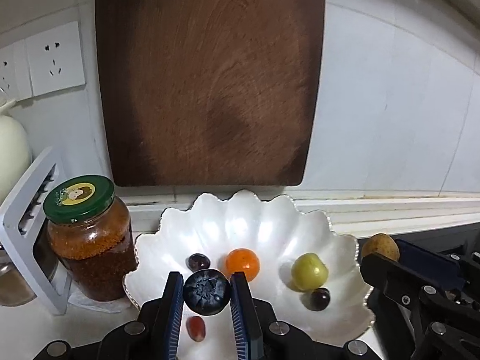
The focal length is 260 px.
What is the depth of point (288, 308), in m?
0.293
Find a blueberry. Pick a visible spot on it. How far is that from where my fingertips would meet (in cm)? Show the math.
Where the fingertips would meet: at (205, 280), depth ≈ 13.1 cm
Blueberry: at (207, 292), depth ≈ 11.1 cm
Ahead = object depth − fingertip depth = 11.1 − 13.1 = -2.0 cm
Right of the fingertips ≈ 0.1 cm
Down from the fingertips ≈ 0.0 cm
Distance = √(ahead² + right² + down²) = √((-2.0)² + 0.1² + 0.0²) = 2.0 cm
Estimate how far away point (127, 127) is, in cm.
30.1
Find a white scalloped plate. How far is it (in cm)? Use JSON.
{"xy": [252, 213], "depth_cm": 38.8}
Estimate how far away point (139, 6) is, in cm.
21.2
